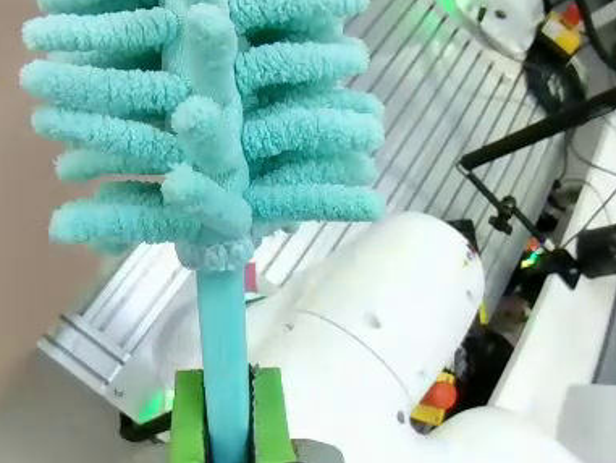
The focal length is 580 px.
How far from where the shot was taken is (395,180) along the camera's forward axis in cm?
89.7

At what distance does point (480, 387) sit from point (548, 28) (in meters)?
0.722

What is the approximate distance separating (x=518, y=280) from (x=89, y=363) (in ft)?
2.254

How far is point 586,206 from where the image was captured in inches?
38.26

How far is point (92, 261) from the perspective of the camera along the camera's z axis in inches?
21.68

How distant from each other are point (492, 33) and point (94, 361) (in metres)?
0.907

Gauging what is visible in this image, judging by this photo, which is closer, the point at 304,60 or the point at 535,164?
the point at 304,60

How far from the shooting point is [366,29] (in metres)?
0.941

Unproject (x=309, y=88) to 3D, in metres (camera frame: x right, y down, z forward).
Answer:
(0.001, -0.027, 0.109)

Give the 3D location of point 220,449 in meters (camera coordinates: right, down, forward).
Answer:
(-0.019, 0.048, 0.121)

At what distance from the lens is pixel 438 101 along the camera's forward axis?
981 mm

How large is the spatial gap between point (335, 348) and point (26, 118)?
1.335ft

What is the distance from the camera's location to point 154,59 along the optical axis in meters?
0.102

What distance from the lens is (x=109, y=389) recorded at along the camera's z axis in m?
0.653

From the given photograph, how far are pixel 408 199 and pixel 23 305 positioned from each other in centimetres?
59.0

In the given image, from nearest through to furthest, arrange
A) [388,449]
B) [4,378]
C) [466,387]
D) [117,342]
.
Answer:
[388,449] < [4,378] < [117,342] < [466,387]

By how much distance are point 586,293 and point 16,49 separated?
0.914m

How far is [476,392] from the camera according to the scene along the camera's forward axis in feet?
2.822

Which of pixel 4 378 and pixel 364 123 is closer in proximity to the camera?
pixel 364 123

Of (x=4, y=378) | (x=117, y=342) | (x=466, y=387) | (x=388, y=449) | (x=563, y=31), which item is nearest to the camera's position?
(x=388, y=449)

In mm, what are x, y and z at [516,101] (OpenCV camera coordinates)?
(410, -257, 1084)

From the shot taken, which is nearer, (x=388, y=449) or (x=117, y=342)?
(x=388, y=449)

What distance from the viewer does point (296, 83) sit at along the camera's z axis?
107mm
